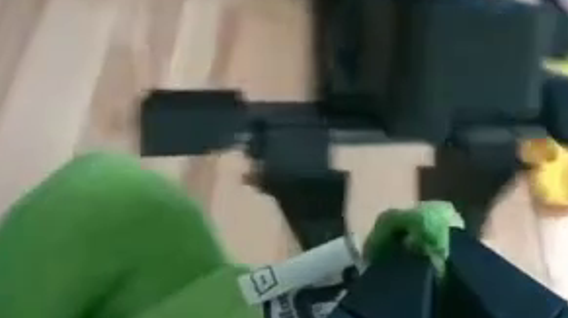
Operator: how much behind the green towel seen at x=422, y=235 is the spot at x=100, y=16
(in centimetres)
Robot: approx. 37.3 cm
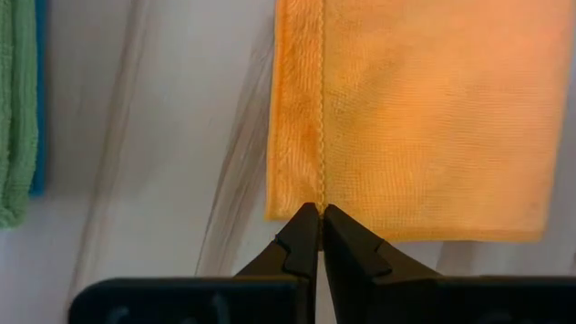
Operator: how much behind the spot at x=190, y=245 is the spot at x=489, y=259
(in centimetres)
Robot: approx. 2.3 cm
